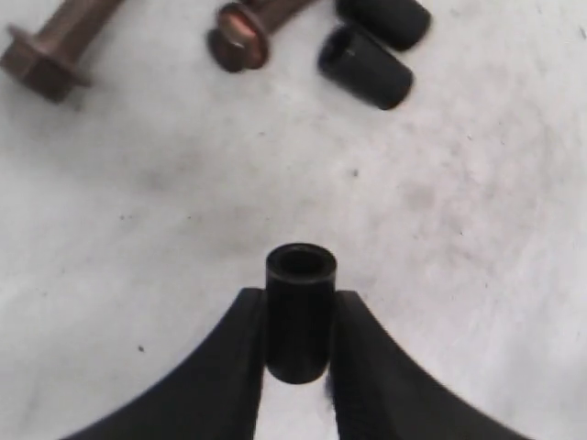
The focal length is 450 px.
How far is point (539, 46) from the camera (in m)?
0.237
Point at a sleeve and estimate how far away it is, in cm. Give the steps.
Position in the image: (301, 316)
Edges: (297, 383), (302, 243)
Apparent span = sqrt((302 - 297)**2 + (383 - 243)**2) = 140 px
Actual span ~ 3.6 cm
Depth = focal length * actual span / apparent span = 450 * 3.6 / 140 = 11.6 cm
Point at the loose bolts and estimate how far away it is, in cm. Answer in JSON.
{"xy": [239, 37], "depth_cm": 12.4}
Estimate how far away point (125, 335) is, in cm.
13.7
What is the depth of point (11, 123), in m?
0.111
